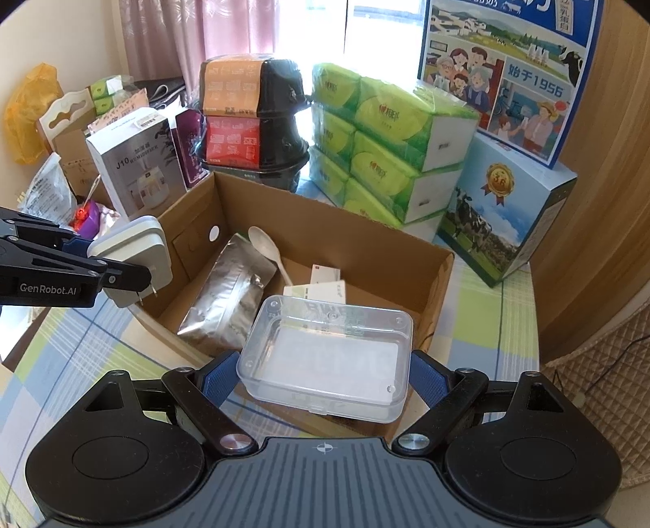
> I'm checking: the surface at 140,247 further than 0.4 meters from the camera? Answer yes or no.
No
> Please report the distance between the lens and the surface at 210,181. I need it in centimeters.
38.0 centimeters
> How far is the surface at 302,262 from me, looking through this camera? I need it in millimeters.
441 millimeters
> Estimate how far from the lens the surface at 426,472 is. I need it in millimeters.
47 millimeters
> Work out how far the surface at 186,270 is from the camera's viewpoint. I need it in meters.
0.403 meters
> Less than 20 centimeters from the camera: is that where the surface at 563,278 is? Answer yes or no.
No
